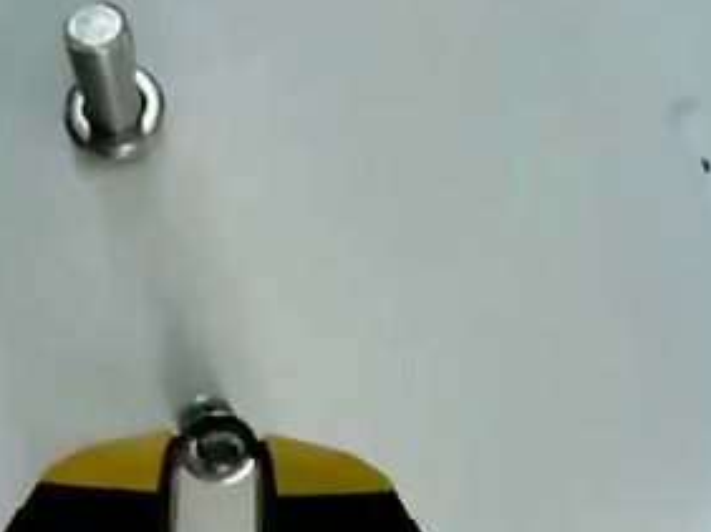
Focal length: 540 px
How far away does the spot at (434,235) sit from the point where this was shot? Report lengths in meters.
0.215 m
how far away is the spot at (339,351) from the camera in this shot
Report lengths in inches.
7.6 in
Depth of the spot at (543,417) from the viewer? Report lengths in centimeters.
21.6 cm
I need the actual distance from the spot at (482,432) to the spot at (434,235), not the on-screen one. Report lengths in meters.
0.081 m
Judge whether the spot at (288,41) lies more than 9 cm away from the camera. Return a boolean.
true
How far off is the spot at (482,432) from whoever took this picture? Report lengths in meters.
0.206 m
